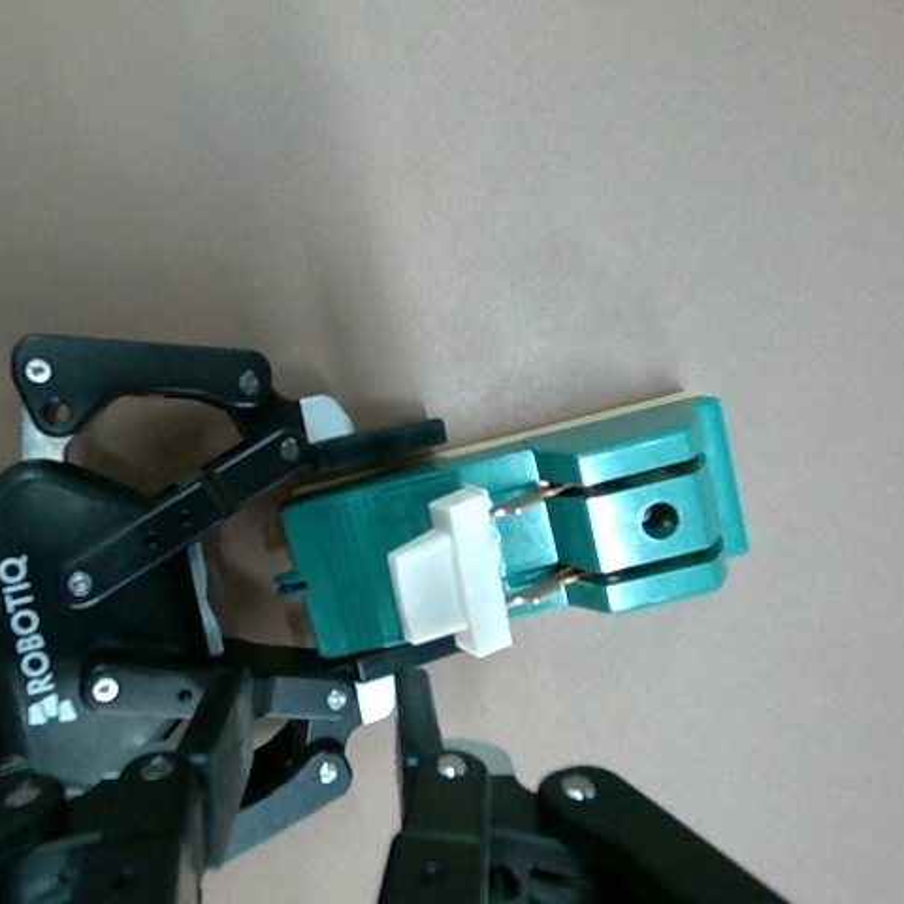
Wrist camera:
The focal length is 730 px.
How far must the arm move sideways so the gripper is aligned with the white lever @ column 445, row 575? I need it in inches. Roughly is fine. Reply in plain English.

The off-center distance of the white lever @ column 445, row 575 from the gripper centerline is 1in right.

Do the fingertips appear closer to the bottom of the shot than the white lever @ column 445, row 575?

Yes.

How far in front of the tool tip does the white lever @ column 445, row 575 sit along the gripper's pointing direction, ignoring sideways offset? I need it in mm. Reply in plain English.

In the pointing direction, the distance still to close between the jaws and the white lever @ column 445, row 575 is 6mm.

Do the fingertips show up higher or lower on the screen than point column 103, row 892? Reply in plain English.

The fingertips are higher in the frame.

